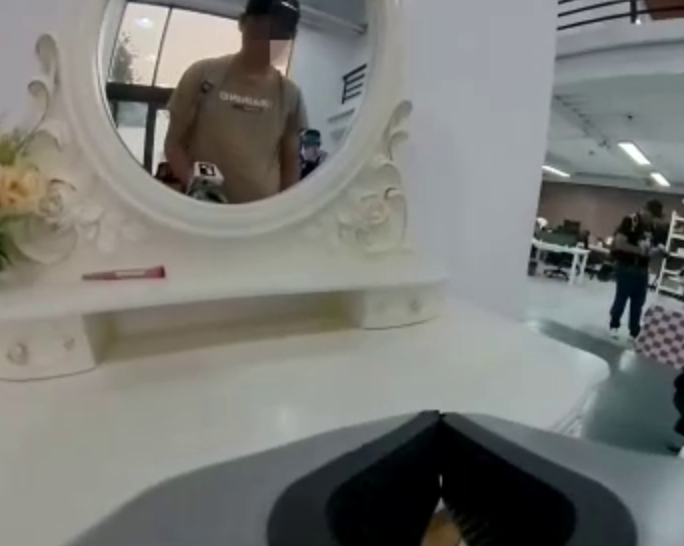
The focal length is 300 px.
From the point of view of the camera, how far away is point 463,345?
467mm

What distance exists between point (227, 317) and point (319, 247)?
0.194 m

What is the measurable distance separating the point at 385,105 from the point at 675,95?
3.346m

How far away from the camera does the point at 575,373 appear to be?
13.99 inches

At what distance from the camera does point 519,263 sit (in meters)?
0.871

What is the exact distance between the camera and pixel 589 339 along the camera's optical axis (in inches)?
83.35

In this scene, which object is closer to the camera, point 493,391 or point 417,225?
point 493,391

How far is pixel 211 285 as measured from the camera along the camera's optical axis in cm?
42.4

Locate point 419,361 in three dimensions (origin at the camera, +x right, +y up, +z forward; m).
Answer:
(0.108, -0.130, 0.422)

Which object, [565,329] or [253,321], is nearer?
[253,321]

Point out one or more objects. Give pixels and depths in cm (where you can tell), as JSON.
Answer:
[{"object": "oval mirror", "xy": [247, 39]}, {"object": "tabletop", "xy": [201, 441], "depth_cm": 27.8}]

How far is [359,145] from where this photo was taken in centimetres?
53.4

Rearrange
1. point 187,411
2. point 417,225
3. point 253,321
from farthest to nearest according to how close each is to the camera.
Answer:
point 417,225
point 253,321
point 187,411

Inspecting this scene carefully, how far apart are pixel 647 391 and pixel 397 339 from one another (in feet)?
7.226

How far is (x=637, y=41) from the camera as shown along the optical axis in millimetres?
1311

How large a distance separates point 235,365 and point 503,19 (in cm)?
101.2

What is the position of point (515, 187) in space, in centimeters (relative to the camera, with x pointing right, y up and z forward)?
(50.5, 26.6, 77.7)

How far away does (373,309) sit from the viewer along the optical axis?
0.505 meters
